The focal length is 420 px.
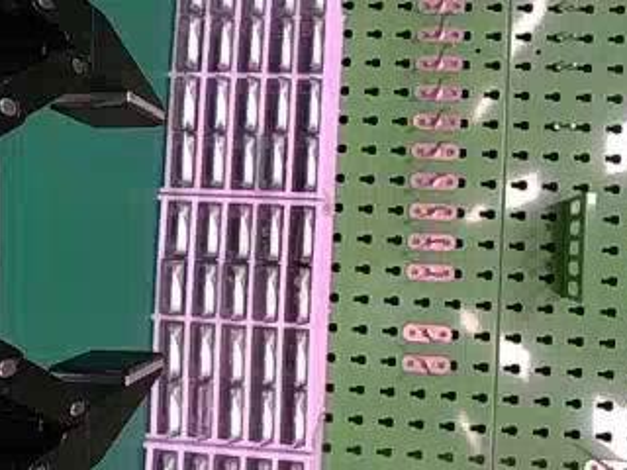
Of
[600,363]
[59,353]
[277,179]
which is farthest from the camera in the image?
[600,363]

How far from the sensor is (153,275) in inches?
23.11

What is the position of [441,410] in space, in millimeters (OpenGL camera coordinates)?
(209, -285, -666)

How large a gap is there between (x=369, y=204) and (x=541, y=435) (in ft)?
1.544

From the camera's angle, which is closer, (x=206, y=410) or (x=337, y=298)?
(x=206, y=410)

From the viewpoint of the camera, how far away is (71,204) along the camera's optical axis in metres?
0.449

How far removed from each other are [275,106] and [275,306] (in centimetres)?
26.9

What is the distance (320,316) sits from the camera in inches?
24.19

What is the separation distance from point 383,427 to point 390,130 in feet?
1.612

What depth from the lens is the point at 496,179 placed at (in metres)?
0.668

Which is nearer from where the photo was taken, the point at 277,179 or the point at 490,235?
the point at 277,179

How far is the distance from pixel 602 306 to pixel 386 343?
35.1 centimetres

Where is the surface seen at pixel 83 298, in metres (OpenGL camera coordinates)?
(-0.244, -0.068, -0.472)

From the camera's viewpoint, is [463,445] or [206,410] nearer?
[206,410]

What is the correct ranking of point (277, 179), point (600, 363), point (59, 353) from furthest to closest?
point (600, 363) → point (277, 179) → point (59, 353)

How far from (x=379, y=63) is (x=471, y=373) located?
547 mm

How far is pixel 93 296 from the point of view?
1.596ft

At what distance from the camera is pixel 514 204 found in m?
0.664

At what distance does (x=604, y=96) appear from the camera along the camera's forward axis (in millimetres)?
648

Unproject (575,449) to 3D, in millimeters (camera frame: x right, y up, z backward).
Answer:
(418, -344, -632)

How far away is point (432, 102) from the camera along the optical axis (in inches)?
27.20

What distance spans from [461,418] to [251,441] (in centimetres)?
33.6

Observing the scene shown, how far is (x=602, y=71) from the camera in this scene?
650 mm
